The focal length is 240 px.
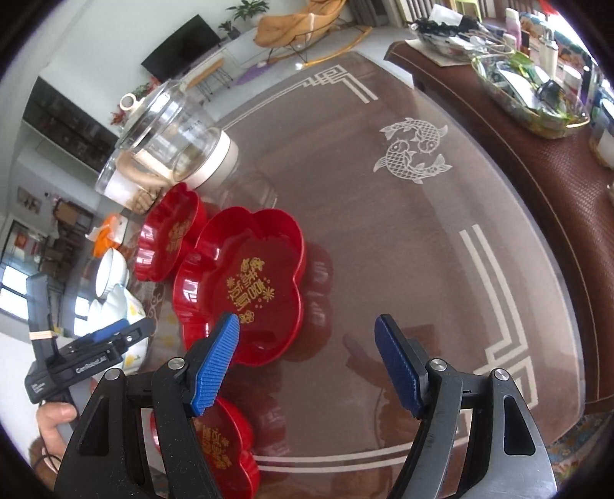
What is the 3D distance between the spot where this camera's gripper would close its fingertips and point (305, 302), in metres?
0.093

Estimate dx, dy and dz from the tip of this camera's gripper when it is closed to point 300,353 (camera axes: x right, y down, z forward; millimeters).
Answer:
(-4, 55, 77)

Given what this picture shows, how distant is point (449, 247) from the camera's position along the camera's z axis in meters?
0.179

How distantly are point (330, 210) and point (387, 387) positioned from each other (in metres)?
0.179

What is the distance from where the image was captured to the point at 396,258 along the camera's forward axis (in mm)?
198

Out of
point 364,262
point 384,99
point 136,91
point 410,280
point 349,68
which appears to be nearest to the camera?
point 410,280

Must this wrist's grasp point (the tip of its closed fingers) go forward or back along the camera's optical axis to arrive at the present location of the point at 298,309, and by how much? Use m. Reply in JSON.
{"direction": "forward", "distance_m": 0.056}

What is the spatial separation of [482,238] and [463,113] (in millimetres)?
318

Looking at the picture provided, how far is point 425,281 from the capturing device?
0.590ft

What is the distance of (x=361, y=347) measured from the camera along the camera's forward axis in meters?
0.185

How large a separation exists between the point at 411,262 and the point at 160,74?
3079 mm

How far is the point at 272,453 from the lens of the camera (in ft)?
0.577

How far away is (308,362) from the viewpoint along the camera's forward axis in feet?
0.653

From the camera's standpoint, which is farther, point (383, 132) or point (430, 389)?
point (383, 132)

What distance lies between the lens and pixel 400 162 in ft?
0.748

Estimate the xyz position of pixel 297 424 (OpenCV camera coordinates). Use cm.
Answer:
(-0.6, 15.9, 18.0)

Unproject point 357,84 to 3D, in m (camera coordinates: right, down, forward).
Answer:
(0.089, -0.280, 0.310)

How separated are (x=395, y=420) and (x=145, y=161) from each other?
1.669 feet

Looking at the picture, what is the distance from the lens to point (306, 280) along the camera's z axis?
230 millimetres

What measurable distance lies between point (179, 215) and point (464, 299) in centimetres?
42.0

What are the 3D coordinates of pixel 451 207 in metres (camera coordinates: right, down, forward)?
(0.138, -0.043, 0.188)

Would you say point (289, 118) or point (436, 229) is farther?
point (289, 118)

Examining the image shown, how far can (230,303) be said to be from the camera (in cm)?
25.3

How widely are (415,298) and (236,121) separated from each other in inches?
18.15

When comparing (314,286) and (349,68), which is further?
(349,68)

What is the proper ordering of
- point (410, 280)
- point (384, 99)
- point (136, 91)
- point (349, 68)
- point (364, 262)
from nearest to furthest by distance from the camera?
point (410, 280) → point (364, 262) → point (384, 99) → point (349, 68) → point (136, 91)

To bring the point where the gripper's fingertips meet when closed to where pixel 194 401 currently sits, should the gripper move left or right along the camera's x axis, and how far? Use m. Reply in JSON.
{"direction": "left", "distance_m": 0.036}
